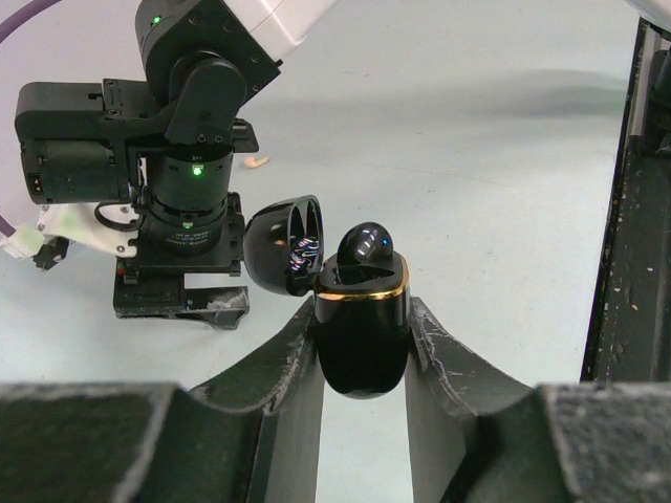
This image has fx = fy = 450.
Tell me the distance from the viewpoint to the surface at column 80, row 190.
28.8 cm
Tell me the distance from the camera to the surface at column 106, row 174.
28.7 cm
Need to know the nearer one: the surface at column 519, row 102 or the surface at column 280, row 341.
the surface at column 280, row 341
Give the 3D distance separating the surface at column 280, row 341 and the surface at column 594, row 325.
36.0 cm
Please compute the straight-line distance between the surface at column 519, row 102 and the surface at column 544, row 313.
31.2 cm
Estimate depth: the surface at column 544, row 313.
38.5 cm
How far does the camera sit from the surface at column 42, row 23?
63.4 cm
Depth to the surface at column 594, row 325, please.
36.9 cm
